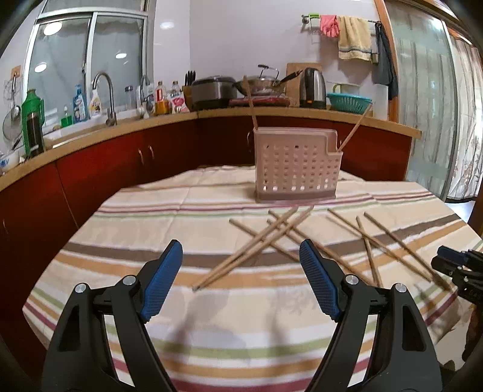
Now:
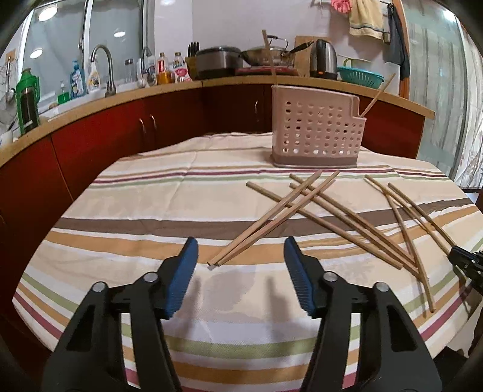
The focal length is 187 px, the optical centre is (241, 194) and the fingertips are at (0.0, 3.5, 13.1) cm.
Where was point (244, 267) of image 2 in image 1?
[220, 291]
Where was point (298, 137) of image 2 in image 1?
[276, 177]
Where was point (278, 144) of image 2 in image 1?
[259, 183]
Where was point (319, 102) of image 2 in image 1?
[295, 143]
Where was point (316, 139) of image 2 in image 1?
[293, 177]
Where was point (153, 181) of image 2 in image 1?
[151, 216]
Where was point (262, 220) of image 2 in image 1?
[238, 253]
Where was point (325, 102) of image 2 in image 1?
[301, 142]
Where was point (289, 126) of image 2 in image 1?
[268, 167]
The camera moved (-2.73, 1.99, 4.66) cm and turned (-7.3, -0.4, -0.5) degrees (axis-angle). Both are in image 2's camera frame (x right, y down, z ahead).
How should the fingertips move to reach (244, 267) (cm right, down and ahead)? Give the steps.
Match in image 1: (220, 291)
Lens distortion: too large to triangulate
Depth by eye: about 16.7 cm
Right of the camera: about 0.3 cm
Down from the camera: about 6.9 cm
From the fingertips = (right, down, depth) - fingertips = (0.3, 6.9, 16.7) - (0.0, 3.5, 13.1) = (0.3, 3.4, 3.6) cm
Would the fingertips close on that exact spot? no
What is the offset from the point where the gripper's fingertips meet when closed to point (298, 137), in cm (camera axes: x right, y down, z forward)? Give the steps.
Match in image 1: (276, 177)
Lens distortion: too large to triangulate
Depth by eye: about 30.4 cm
Right of the camera: about 9.8 cm
Down from the camera: about -9.9 cm
From the fingertips = (right, down, depth) - fingertips = (9.8, -9.9, 30.4) - (0.0, 3.5, 13.1) = (9.8, -13.4, 17.3) cm
Would the fingertips close on that exact spot? no
